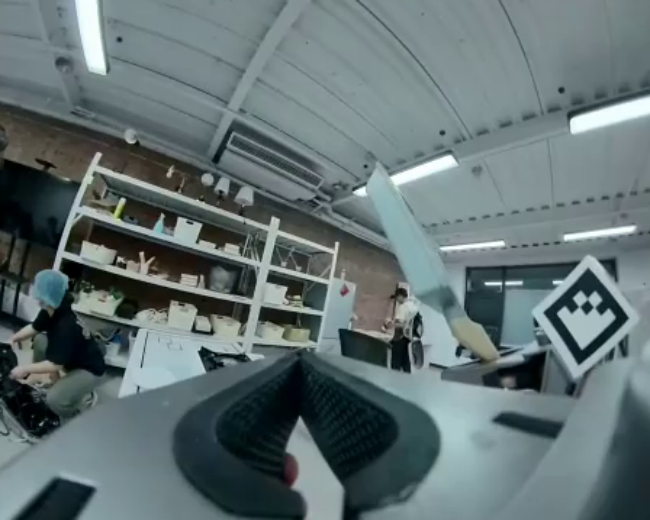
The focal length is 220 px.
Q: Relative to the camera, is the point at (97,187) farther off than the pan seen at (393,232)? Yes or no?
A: yes
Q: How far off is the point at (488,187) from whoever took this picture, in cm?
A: approx. 256.5 centimeters
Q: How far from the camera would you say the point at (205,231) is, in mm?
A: approx. 2558 millimeters
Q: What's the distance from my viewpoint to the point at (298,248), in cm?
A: approx. 320.7 centimeters
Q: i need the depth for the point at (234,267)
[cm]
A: approx. 275.6 centimeters
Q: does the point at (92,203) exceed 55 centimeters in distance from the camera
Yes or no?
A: yes
